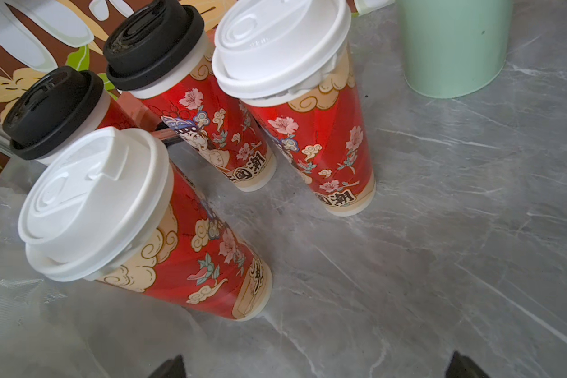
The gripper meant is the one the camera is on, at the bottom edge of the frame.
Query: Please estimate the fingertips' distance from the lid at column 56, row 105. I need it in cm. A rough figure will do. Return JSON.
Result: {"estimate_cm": 27}
